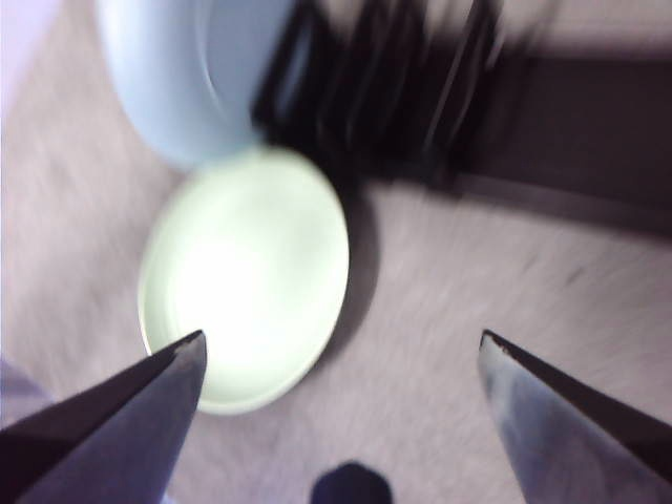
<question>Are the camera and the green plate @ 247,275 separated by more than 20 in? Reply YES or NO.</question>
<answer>NO</answer>
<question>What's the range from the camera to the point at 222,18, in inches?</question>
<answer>Measured from the camera, the point at 222,18 is 10.7 in away.</answer>
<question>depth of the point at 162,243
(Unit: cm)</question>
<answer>In this image, the depth of the point at 162,243 is roughly 42.4 cm.</answer>
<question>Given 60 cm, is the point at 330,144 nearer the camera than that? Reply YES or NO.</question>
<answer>YES</answer>
